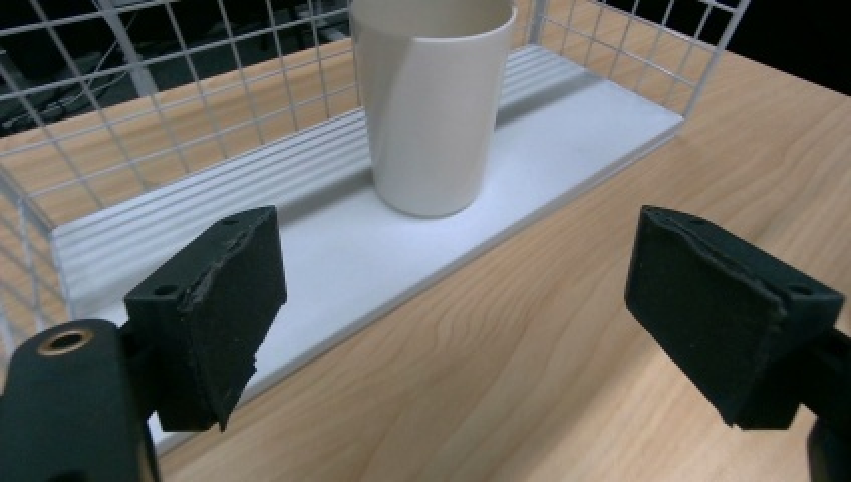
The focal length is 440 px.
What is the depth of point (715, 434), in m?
0.19
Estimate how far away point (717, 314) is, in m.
0.08
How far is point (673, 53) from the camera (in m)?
0.43
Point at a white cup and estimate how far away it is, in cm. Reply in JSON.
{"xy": [432, 45], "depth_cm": 16.9}
